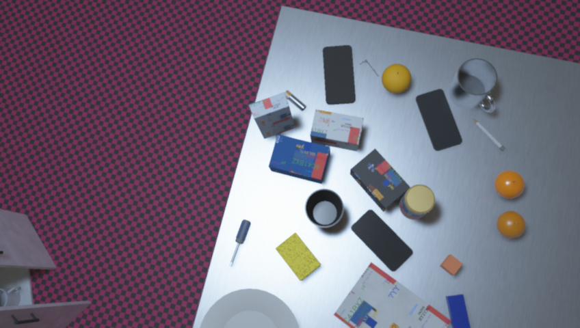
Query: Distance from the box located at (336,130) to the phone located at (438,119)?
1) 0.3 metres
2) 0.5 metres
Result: 1) 0.3 metres
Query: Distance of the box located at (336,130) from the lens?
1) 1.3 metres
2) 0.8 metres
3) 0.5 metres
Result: 1) 1.3 metres
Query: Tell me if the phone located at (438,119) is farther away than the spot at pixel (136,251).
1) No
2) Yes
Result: 1) No
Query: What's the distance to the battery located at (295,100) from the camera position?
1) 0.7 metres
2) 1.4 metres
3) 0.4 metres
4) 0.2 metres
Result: 2) 1.4 metres
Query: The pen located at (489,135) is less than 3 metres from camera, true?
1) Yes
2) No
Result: 1) Yes
